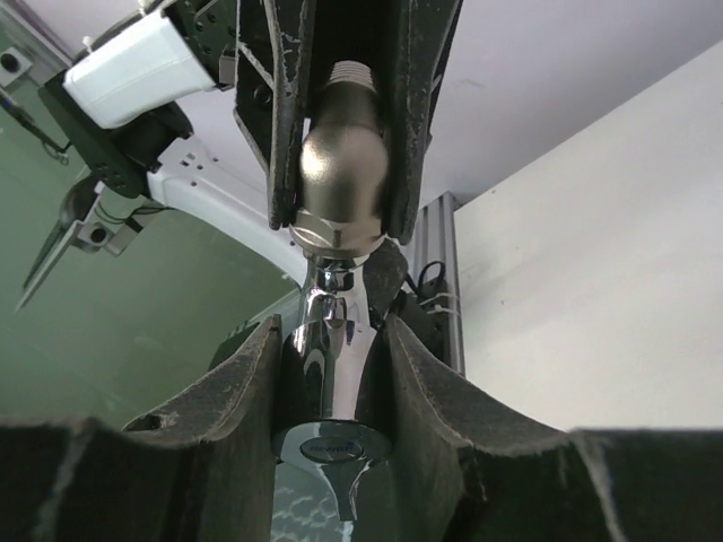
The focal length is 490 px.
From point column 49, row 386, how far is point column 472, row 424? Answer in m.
1.845m
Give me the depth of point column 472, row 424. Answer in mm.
73mm
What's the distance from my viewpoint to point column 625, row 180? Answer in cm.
49.9cm
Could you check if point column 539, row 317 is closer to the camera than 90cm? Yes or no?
yes
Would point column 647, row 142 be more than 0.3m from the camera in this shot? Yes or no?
yes
